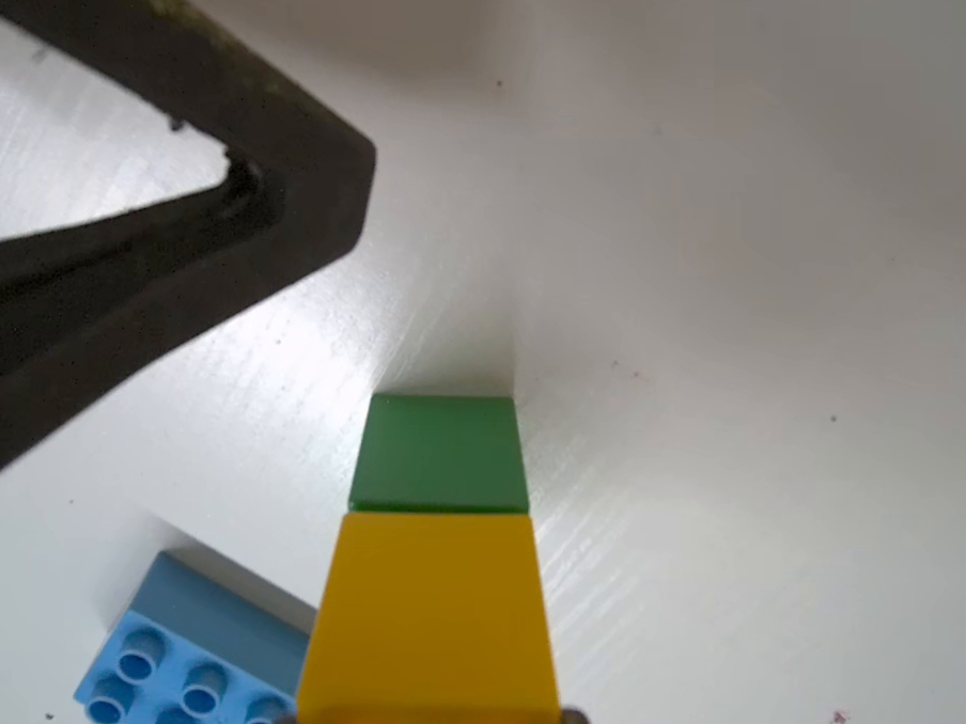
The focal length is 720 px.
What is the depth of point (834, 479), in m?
0.167
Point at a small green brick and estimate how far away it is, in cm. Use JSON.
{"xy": [438, 460], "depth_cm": 13.6}
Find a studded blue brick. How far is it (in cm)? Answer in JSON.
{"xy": [196, 670], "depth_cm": 16.5}
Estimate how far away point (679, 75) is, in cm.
13.4
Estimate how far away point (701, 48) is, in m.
0.132
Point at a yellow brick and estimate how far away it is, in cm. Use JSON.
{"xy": [431, 709], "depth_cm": 8.5}
